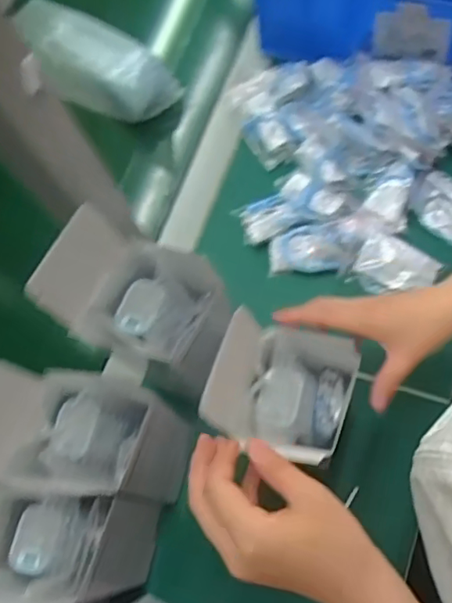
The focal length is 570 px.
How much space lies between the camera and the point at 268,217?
23.72 inches

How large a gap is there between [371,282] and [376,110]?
17.3 centimetres

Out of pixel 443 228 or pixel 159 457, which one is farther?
pixel 443 228

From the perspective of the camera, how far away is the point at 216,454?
1.130 ft

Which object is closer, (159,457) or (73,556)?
(73,556)

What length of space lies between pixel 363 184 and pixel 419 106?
0.314ft

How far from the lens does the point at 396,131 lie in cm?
57.3

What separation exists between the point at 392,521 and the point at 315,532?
260 mm

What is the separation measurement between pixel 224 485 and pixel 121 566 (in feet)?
0.804

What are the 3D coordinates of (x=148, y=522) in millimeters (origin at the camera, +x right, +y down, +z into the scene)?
(-66, 196, 503)

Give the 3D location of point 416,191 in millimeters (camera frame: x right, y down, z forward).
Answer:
(203, -115, 592)

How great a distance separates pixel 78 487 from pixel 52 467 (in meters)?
0.022

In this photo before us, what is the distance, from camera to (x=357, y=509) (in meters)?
0.517

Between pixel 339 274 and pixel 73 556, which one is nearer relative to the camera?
pixel 73 556

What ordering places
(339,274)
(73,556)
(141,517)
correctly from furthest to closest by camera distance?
(339,274), (141,517), (73,556)

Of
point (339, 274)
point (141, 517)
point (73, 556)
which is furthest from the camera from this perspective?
point (339, 274)

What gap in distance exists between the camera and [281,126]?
63.5cm

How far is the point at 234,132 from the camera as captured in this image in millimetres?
676

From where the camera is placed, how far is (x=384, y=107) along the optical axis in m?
0.577

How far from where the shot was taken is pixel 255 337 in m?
0.380

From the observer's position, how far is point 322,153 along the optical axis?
2.041ft

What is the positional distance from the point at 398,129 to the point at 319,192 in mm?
100

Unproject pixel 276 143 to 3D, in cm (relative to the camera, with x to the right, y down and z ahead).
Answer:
(5.8, -16.9, 62.9)
